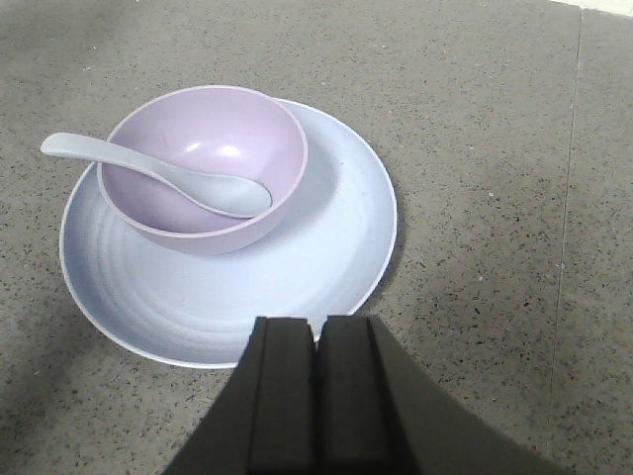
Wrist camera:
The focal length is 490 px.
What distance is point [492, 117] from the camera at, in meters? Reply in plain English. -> The distance between the lens and point [492, 117] is 0.43 m.
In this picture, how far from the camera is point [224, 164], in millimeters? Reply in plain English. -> Point [224, 164] lies at roughly 373 mm from the camera.
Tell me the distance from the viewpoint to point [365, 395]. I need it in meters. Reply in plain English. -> The estimated depth of point [365, 395] from the camera is 0.09 m.
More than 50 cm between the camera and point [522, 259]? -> no
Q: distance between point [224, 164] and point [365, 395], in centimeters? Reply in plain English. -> The straight-line distance between point [224, 164] and point [365, 395] is 31 cm.
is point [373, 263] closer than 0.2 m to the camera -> no
